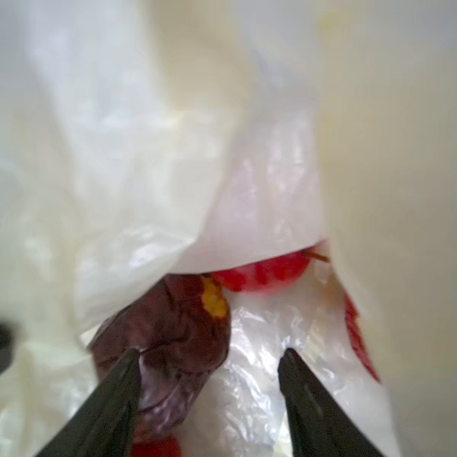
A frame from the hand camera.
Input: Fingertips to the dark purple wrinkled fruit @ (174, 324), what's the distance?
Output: Around 2.3 cm, I'd say.
